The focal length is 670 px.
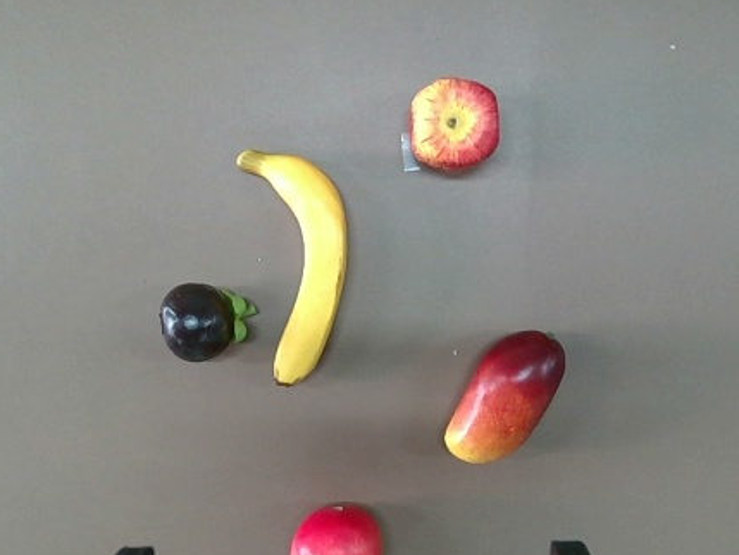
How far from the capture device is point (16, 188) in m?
0.569

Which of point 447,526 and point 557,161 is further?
point 447,526

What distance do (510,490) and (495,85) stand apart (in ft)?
1.107

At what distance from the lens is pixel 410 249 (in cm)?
54.9

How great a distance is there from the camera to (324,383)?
0.565m

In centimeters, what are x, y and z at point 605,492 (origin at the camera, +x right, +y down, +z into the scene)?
(20.3, 18.4, 55.6)

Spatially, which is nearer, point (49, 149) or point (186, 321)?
point (186, 321)

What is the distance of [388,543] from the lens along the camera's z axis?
57.5cm

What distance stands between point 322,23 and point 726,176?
0.344 m

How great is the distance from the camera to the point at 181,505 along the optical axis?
1.922 ft

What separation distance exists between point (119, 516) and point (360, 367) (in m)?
0.255

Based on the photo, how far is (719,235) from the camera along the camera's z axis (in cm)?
52.9

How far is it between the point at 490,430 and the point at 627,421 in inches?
5.16

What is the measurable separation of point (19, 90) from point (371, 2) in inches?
11.59

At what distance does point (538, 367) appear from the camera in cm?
49.8

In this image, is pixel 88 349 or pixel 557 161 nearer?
pixel 557 161

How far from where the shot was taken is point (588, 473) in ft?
1.821

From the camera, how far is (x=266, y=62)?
54.4 centimetres

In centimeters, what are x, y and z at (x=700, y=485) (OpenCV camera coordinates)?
(28.3, 17.8, 54.9)

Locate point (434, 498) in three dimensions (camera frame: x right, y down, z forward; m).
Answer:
(0.057, 0.192, 0.568)

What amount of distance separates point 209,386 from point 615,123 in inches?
15.73
